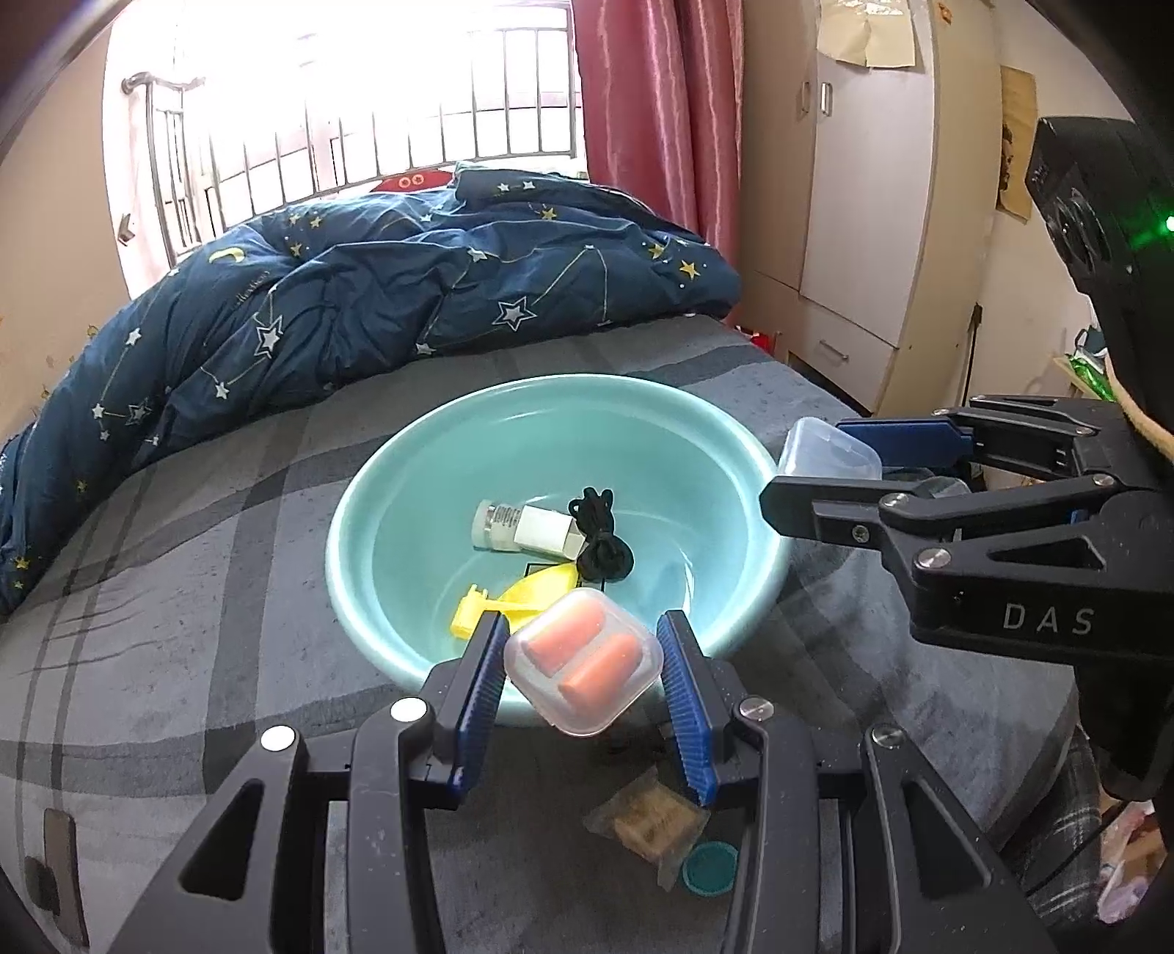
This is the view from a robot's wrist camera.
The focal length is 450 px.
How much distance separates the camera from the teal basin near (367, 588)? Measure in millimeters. 230 mm.
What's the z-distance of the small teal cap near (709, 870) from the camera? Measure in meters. 0.168 m.
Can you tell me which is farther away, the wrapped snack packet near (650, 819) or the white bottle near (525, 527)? The white bottle.
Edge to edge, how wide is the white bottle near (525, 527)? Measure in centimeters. 3.5 cm.
